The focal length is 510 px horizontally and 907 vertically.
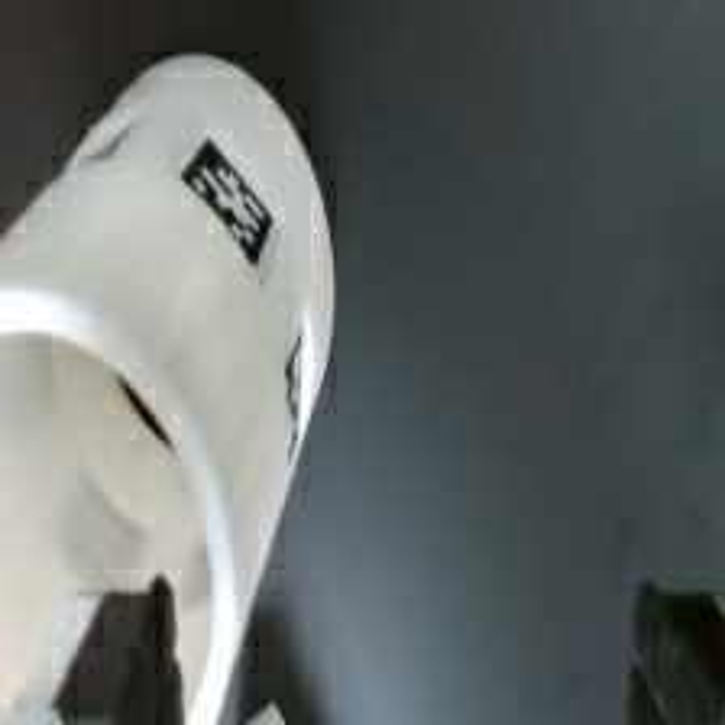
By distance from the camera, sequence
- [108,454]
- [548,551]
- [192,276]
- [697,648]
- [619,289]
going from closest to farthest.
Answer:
[697,648] < [192,276] < [108,454] < [619,289] < [548,551]

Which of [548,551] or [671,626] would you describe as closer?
[671,626]

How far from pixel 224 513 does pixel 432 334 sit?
11.2cm

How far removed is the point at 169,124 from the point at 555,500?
162 mm

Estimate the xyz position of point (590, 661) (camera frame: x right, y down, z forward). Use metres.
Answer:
(0.096, 0.074, 0.221)

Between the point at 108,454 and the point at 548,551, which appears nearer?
the point at 108,454

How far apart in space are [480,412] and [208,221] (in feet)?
0.387

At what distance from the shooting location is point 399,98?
17.2cm

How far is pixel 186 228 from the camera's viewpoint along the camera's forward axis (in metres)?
0.107

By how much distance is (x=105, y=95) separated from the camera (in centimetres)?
16.9

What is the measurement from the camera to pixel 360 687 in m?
0.221

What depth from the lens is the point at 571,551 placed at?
0.209 m

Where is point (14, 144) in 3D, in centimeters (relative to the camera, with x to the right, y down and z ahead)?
(-11.9, -4.0, 17.2)

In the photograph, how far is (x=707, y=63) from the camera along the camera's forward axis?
172 millimetres

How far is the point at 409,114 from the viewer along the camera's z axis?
6.81 inches

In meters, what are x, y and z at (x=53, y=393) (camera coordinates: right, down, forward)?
(-0.086, 0.006, 0.140)

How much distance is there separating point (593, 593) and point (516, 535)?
0.038 metres

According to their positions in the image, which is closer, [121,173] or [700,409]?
[121,173]

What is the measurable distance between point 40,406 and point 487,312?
141 mm

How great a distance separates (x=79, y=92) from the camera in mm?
169

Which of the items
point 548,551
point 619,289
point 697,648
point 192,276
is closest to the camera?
point 697,648

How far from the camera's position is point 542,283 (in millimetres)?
186

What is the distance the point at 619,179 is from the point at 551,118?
0.028 metres
